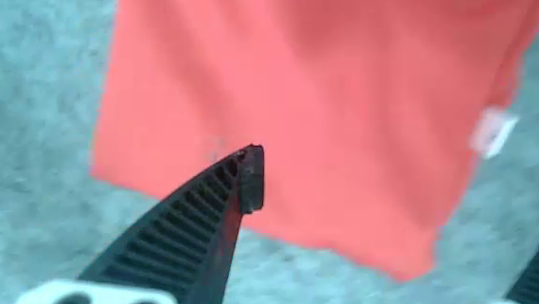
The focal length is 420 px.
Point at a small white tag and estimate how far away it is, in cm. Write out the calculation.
Position in the image: (492, 129)
Edge pixels: (478, 155), (504, 111)
Size in pixels = √((504 - 478)² + (155 - 111)²) = 51 px
Real size ≈ 2.2 cm
Distance = focal length × real size / size in pixels = 420 × 2.2 / 51 = 18.1 cm
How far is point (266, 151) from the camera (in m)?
0.196
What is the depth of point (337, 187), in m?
0.199
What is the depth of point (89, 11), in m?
0.181
